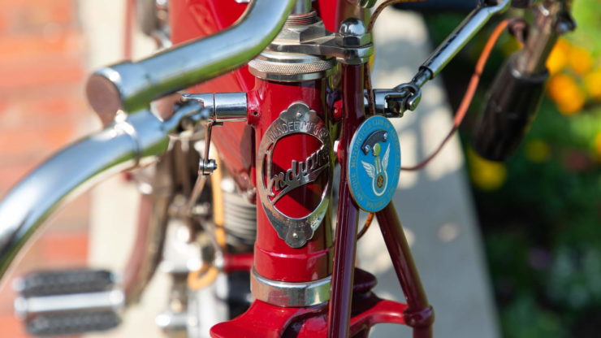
Question: Estimate the real-world distance between the blue enamel badge @ (374, 163) and point (77, 162).
Answer: ~198 mm

Question: which is nearer, the indian script logo @ (294, 172) or point (520, 101)
Answer: the indian script logo @ (294, 172)

Question: Of the chrome nut @ (301, 33) and the black rubber grip @ (508, 112), which lies nearer to the camera?
Answer: the chrome nut

Question: How far is the black rubber grip @ (508, 112) away from point (156, 245)?
Answer: ~344 mm

Question: If I'm looking through this camera, how far away is point (377, 147)?
Answer: ~723 mm

Question: Find the distance between the blue enamel badge @ (374, 163) and the camera.
Answer: ~723 mm

Question: At what distance from the camera does point (77, 162) appear?
Answer: ~592 mm

Question: From the camera, how far is point (156, 245)?
Answer: ~1141 mm

